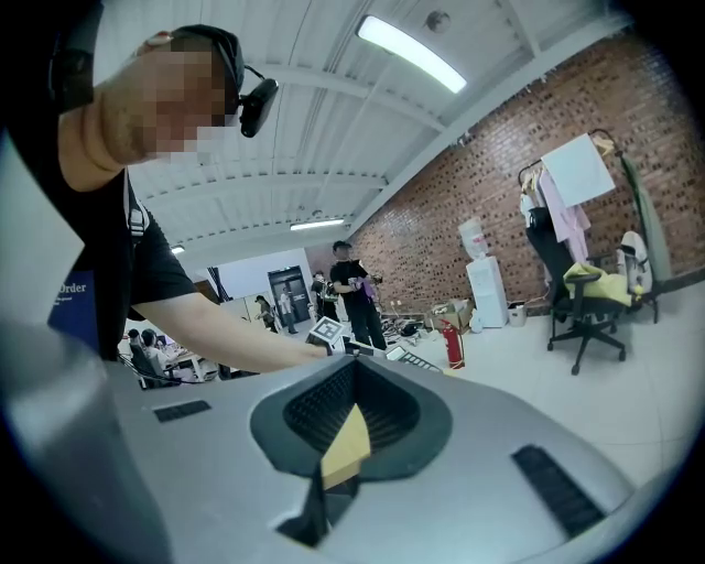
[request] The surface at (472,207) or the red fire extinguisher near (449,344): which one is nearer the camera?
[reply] red fire extinguisher near (449,344)
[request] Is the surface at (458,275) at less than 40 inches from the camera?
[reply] no
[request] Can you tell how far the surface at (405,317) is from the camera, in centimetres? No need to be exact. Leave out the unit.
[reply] 345
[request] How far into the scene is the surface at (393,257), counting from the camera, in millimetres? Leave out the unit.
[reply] 3388
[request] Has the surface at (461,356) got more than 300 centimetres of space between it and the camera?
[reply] no
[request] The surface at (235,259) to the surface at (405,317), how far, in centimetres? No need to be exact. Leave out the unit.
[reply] 422
